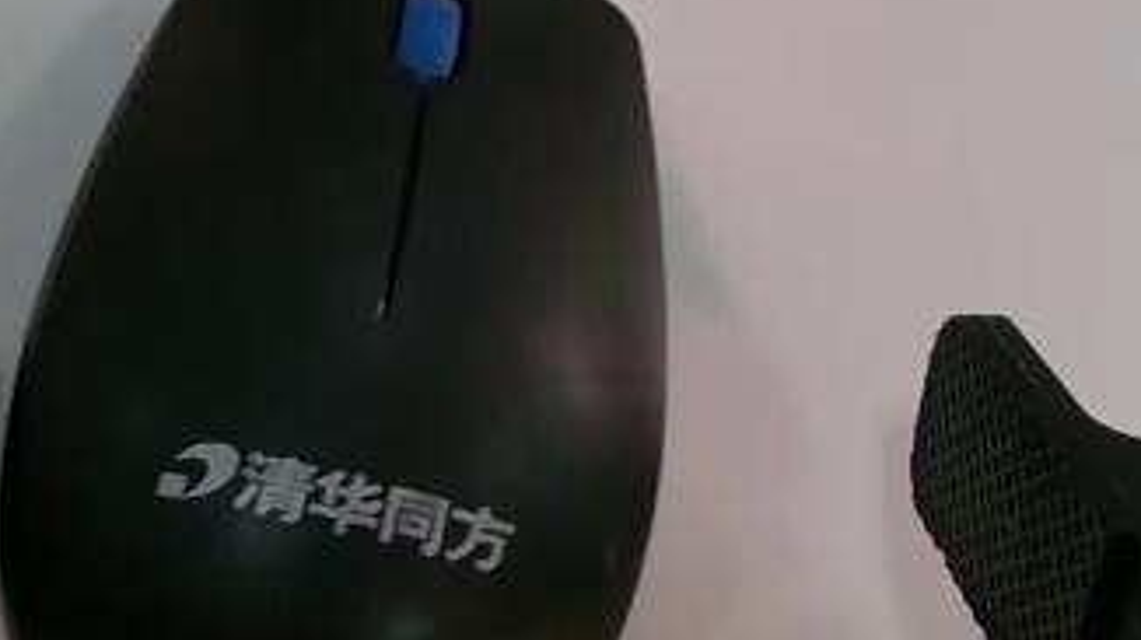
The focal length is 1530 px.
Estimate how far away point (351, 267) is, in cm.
13.4
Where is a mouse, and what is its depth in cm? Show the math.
Position in the image: (344, 354)
Opposite edges: (20, 367), (656, 472)
Size in pixels = sqrt((656 - 20)^2 + (472 - 367)^2) = 645 px
True size: about 5.7 cm
Depth = focal length * true size / size in pixels = 1530 * 5.7 / 645 = 13.5 cm
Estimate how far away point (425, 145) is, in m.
0.142
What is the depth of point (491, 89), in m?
0.148
